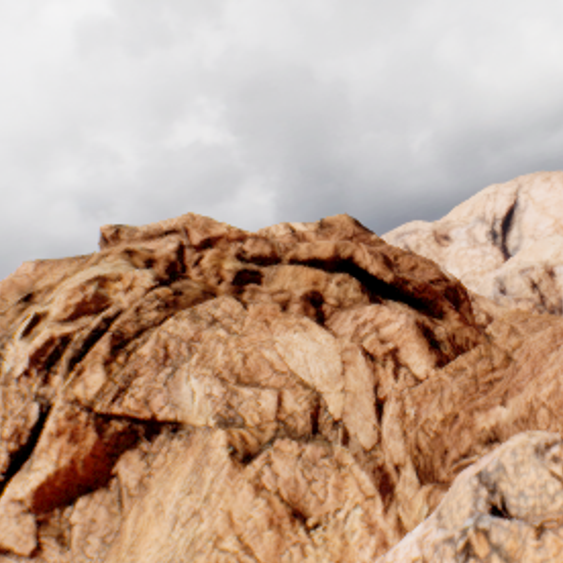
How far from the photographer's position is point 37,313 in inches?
1433

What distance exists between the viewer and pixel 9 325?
38.2 meters

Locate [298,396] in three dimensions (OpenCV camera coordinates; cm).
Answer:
(115, 531, 3398)

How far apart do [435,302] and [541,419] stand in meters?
19.1

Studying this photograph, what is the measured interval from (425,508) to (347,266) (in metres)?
18.9

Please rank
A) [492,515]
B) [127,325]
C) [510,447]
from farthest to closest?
[127,325], [510,447], [492,515]

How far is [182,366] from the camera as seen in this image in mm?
34716

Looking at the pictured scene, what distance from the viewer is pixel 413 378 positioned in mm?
36579

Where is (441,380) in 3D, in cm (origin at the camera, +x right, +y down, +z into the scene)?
(851, 507, 3496)

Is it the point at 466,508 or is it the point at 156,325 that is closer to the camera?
the point at 466,508

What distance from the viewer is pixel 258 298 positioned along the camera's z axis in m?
40.9

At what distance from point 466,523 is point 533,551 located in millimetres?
2481

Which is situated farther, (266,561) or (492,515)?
(266,561)

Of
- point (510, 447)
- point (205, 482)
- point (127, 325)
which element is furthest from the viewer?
point (127, 325)

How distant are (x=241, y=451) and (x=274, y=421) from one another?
211 centimetres

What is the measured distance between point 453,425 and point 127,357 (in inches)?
623

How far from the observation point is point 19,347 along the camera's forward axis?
118 ft

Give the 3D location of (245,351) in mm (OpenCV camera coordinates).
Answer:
(-1446, 3230, 35131)

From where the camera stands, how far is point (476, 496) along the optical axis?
24656 mm

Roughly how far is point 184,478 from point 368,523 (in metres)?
7.99

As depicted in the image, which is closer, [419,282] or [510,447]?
[510,447]

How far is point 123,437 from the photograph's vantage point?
33.7 m

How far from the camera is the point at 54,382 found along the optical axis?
34.9m
